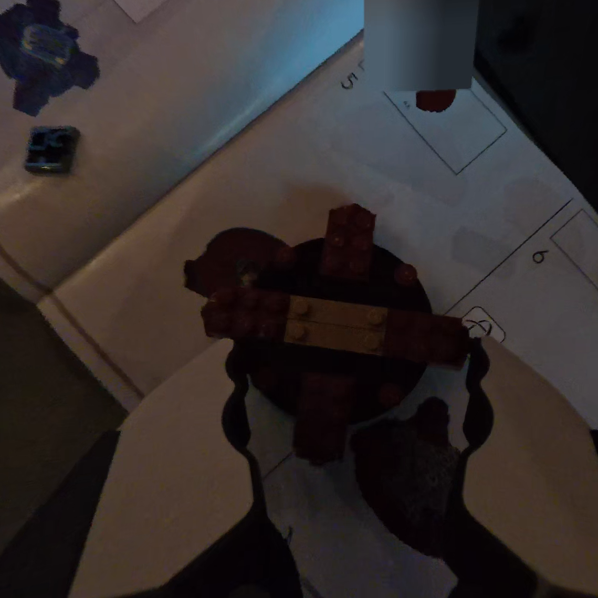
Depth-wise, point (197, 461) or point (499, 347): which comes first? Tell me briefly.
=> The nearer one is point (197, 461).
Depth-wise, point (441, 482) or point (247, 480): which comes first? Tell me briefly.
=> The nearer one is point (247, 480).
Depth-wise, point (226, 513) or point (133, 16): which comes first? Tell me briefly.
=> The nearer one is point (226, 513).
Give me the depth of point (542, 433). Round it. Tell me briefly.
=> It's 3 inches away.
What's the as-the-crow-flies distance from point (499, 347) to point (133, 16)? Round it. Tell me briefly.
=> I'd say 7 inches.
